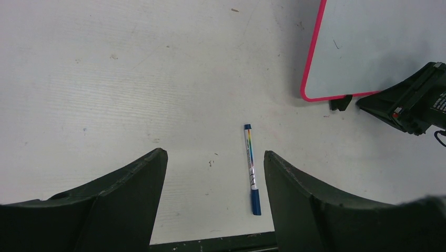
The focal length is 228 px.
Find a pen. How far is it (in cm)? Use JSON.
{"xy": [251, 168], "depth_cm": 35.1}
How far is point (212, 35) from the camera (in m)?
0.336
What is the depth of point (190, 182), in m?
0.320
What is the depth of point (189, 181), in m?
0.319
